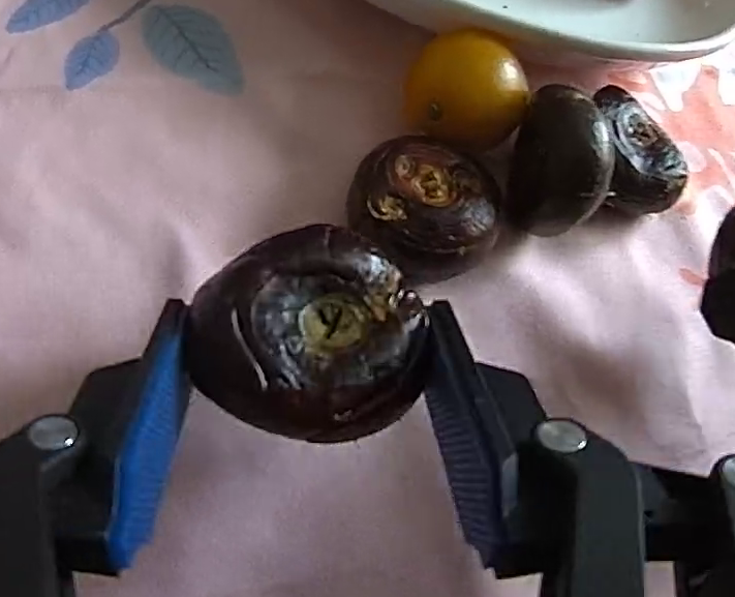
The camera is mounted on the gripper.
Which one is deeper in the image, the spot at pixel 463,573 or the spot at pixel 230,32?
The spot at pixel 230,32, by depth.
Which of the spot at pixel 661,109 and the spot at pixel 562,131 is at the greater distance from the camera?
The spot at pixel 661,109 is further.
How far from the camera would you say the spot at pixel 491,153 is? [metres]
Close to 0.182 meters.
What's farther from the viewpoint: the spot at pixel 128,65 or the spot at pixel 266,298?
The spot at pixel 128,65 is further.
